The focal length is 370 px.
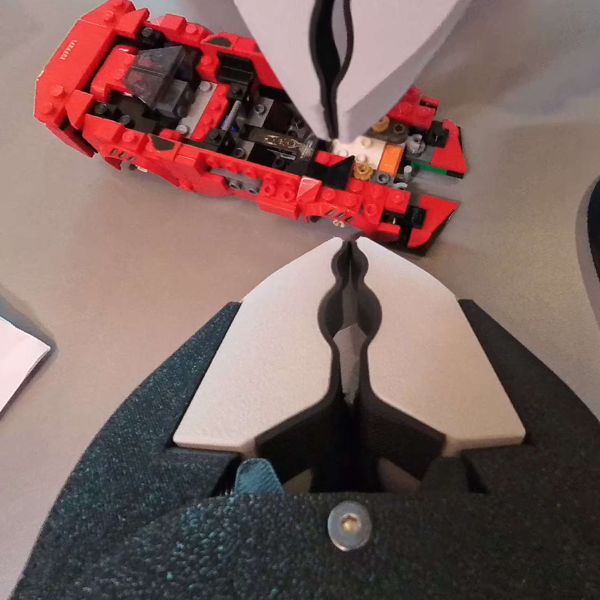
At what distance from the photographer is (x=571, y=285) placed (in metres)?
0.14

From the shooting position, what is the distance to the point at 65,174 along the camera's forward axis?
183mm

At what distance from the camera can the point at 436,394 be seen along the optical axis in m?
0.07

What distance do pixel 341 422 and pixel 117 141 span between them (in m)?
0.14

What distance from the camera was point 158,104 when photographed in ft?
0.51

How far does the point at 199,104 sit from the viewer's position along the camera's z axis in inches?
6.40

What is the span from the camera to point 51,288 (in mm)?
170

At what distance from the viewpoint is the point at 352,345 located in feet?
0.47

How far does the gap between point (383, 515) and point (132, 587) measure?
0.03m

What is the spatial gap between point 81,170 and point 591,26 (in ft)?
0.86

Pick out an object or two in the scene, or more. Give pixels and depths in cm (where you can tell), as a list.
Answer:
- grey table [53,255]: 17.4 cm
- partly built red lego car [206,131]: 15.8 cm
- white brick [364,145]

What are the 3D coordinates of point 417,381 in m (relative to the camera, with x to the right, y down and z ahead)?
(0.025, 0.016, 0.073)

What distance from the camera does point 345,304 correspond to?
148 mm

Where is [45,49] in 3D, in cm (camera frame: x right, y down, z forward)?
(-12.9, -13.2, 20.3)
